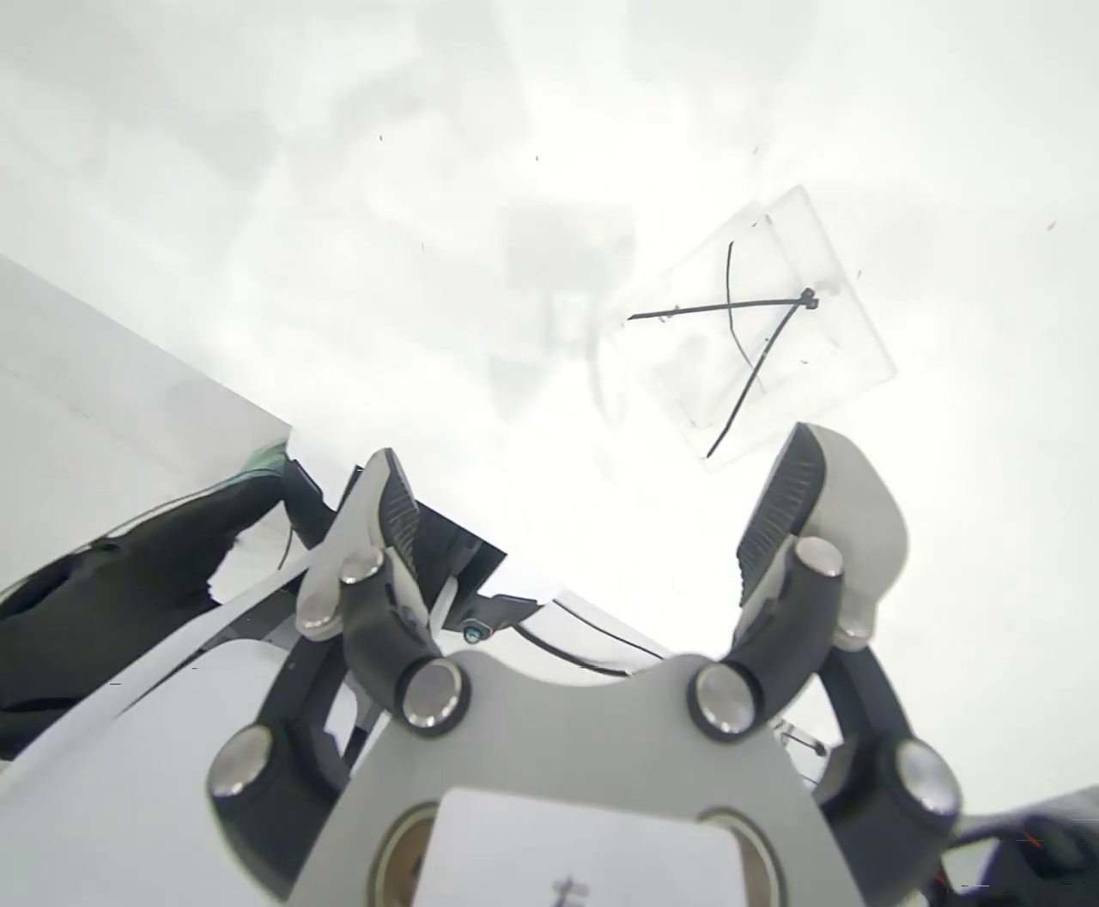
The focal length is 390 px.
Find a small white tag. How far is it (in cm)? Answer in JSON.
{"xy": [494, 849], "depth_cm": 4.6}
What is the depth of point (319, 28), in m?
0.17
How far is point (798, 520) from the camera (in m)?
0.08
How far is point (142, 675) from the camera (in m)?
0.31
